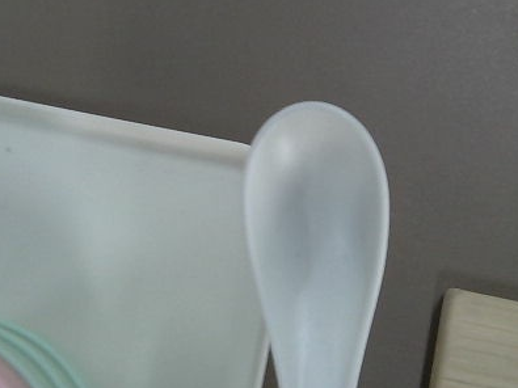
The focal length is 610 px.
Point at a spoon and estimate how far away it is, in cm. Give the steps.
Pixel: (316, 219)
Edge pixels: (260, 305), (375, 305)
Apparent size = 375 - 260 = 115 px
Real size ≈ 3.1 cm
Distance = focal length · real size / apparent size = 610 · 3.1 / 115 = 16.4 cm
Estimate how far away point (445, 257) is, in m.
0.32
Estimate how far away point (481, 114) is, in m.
0.32
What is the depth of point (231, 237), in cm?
32.6
